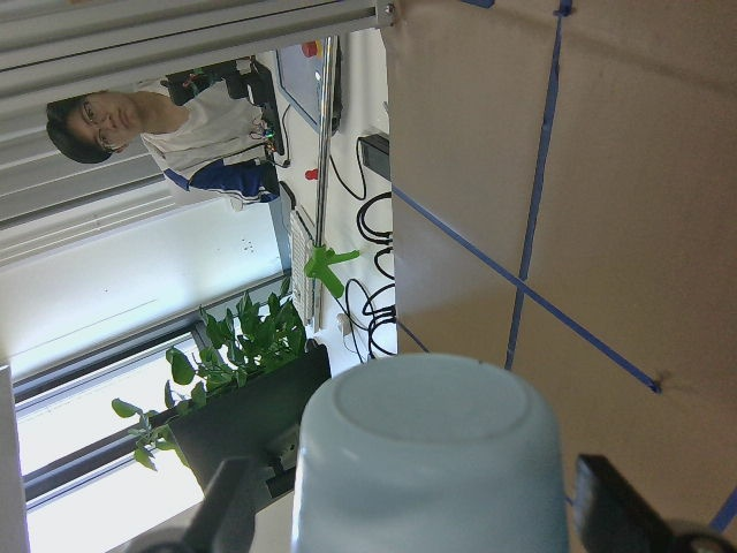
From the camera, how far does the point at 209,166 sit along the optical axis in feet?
5.254

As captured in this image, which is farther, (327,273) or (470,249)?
(327,273)

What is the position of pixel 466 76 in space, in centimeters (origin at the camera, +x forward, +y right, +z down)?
(49.0, 8.8, -18.3)

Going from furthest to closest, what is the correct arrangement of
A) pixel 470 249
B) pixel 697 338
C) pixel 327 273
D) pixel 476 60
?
pixel 327 273 → pixel 470 249 → pixel 476 60 → pixel 697 338

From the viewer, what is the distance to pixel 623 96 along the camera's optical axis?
361mm

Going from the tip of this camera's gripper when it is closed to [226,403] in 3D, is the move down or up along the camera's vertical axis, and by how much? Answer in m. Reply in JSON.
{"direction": "down", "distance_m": 0.172}

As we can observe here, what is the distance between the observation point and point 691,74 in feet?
1.039

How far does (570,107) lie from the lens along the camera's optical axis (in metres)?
0.403

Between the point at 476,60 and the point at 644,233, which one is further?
the point at 476,60

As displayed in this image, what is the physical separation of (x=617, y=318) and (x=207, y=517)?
405mm

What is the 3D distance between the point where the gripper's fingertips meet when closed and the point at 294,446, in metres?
1.062

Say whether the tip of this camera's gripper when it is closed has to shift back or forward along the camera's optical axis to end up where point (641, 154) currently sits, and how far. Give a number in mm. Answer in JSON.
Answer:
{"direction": "forward", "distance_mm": 205}

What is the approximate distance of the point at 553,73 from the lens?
40.4cm

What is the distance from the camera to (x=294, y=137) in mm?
1150

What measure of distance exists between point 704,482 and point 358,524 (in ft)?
1.422

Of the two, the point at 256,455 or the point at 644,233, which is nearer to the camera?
the point at 644,233

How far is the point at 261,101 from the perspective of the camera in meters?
1.181

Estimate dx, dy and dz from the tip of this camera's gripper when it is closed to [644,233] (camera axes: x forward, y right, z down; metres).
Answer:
(0.228, 0.187, -0.089)

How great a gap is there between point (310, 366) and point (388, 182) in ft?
1.360

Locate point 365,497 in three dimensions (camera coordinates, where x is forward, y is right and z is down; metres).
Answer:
(0.107, -0.001, 0.044)

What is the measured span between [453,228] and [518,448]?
513mm

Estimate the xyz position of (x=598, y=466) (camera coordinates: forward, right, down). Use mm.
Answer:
(136, 58, 48)

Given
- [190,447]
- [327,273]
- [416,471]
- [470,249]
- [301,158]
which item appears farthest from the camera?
[301,158]

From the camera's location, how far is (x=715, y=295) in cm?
35.7

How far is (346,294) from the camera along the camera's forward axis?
48.59 inches

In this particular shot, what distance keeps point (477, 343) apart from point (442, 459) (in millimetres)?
570
